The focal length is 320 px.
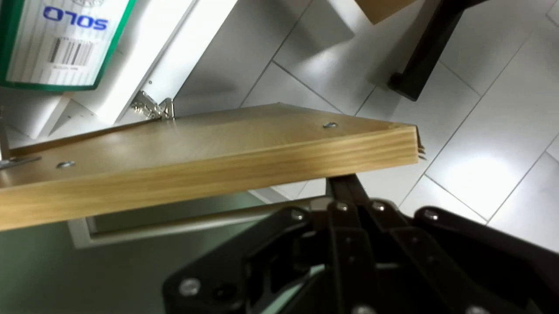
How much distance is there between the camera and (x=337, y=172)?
155mm

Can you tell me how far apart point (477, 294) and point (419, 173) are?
1052 millimetres

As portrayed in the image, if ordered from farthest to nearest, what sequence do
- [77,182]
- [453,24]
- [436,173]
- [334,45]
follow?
[436,173] → [334,45] → [453,24] → [77,182]

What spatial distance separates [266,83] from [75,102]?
540 millimetres

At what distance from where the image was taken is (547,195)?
1099 mm

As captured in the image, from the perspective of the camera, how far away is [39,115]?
331 millimetres

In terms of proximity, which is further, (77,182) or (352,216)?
(77,182)

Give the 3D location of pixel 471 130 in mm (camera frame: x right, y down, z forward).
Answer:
(609, -91, 1032)

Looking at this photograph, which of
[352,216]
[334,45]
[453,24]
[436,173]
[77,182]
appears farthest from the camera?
[436,173]

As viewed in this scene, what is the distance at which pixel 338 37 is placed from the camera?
943mm

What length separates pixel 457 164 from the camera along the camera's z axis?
1.05m

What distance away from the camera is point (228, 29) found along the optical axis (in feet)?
2.98

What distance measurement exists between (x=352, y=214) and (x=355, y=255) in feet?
0.10

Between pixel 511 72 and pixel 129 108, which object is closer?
pixel 129 108

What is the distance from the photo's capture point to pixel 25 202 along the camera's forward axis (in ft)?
0.47

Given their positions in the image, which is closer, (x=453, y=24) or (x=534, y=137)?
(x=453, y=24)

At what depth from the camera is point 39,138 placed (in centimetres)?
34.8

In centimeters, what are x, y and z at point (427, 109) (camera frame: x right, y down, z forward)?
(45.6, -15.4, 100.7)

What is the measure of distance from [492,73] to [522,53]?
108 mm

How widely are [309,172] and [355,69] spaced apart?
881 millimetres

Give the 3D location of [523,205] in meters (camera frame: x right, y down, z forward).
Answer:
(0.826, 0.162, 1.098)

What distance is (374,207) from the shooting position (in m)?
0.13

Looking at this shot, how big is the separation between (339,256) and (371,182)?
0.99 m
